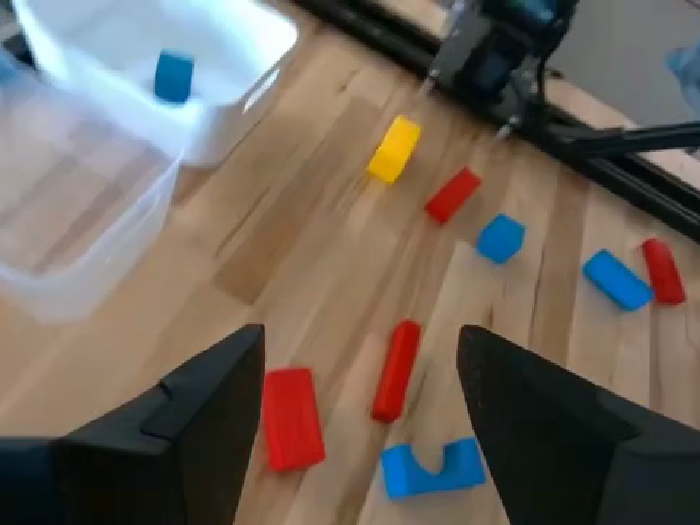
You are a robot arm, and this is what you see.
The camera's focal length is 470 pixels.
Measured from the camera, the red bar near (400, 369) is 344 mm away.
A straight line from the red block near (292, 416) to the red bar near (400, 369) would be 90 mm long.
Looking at the blue arch near (432, 483) and the spot at pixel (286, 210), what sits nearer the lens is the blue arch near (432, 483).
The estimated distance from the spot at pixel (368, 339) to the blue arch near (432, 483) is 114 mm.
The distance between the lens and the red block near (292, 416) is 293 mm.
From the look of it, the spot at pixel (24, 219) is 326 mm from the camera.
Taking depth into account, the spot at pixel (24, 219) and the spot at pixel (188, 96) are 181 mm apart.
